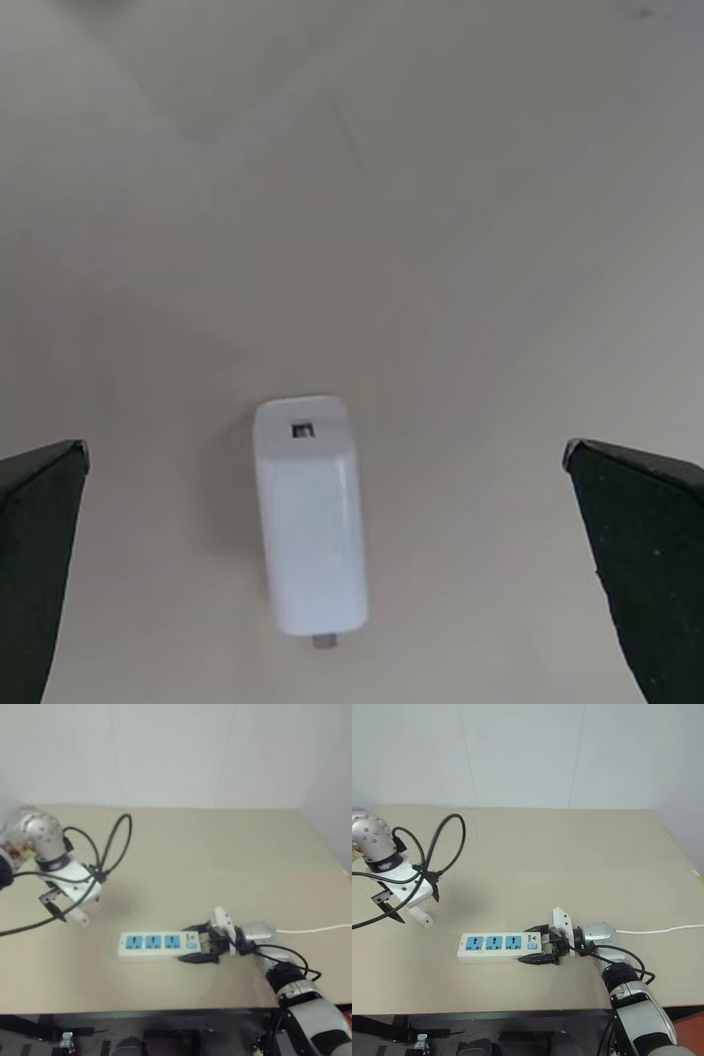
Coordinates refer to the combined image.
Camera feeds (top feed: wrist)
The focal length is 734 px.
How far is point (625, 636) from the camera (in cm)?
8.9
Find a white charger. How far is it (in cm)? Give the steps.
Pixel: (310, 512)
Edges: (260, 526), (361, 515)
Apparent size = √((361 − 260)² + (526 − 515)²) = 102 px
Real size ≈ 2.2 cm
Distance = focal length × real size ÷ apparent size = 734 × 2.2 ÷ 102 = 15.8 cm
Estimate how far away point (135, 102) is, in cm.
15.1
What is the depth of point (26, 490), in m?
0.078
